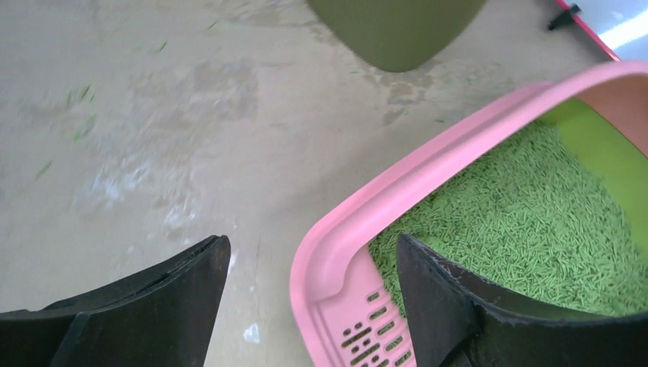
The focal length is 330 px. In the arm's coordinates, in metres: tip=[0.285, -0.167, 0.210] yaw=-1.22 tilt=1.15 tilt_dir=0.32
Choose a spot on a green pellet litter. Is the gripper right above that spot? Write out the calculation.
Green pellet litter: pixel (523, 219)
Where the gripper would land: (307, 263)
Error right in the picture ≈ 0.225 m
Error up in the picture ≈ 0.052 m
Picture right, in the arm's axes = (cos(yaw), sin(yaw)) = (cos(-1.22), sin(-1.22)) = (0.344, -0.939)
Picture up, in the arm's axes = (-sin(yaw), cos(yaw)) = (0.939, 0.344)
Move = error right × picture right + error up × picture up = 0.225 × (0.344, -0.939) + 0.052 × (0.939, 0.344) = (0.126, -0.193) m
Target = tip + move = (0.285, -0.167) + (0.126, -0.193) = (0.411, -0.360) m
Distance to move = √(0.126² + (-0.193)²) = 0.230 m
Lined up (within 0.02 m)? 0.230 ≥ 0.02, so no
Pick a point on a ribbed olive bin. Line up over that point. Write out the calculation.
Ribbed olive bin: pixel (394, 30)
Where the gripper would land: (307, 263)
Error right in the picture ≈ 0.084 m
Error up in the picture ≈ 0.235 m
Picture right, in the arm's axes = (cos(yaw), sin(yaw)) = (cos(-1.22), sin(-1.22)) = (0.344, -0.939)
Picture up, in the arm's axes = (-sin(yaw), cos(yaw)) = (0.939, 0.344)
Move = error right × picture right + error up × picture up = 0.084 × (0.344, -0.939) + 0.235 × (0.939, 0.344) = (0.250, 0.002) m
Target = tip + move = (0.285, -0.167) + (0.250, 0.002) = (0.535, -0.165) m
Distance to move = √(0.250² + 0.002²) = 0.250 m
Lined up already (within 0.02 m)? 0.250 ≥ 0.02, so no
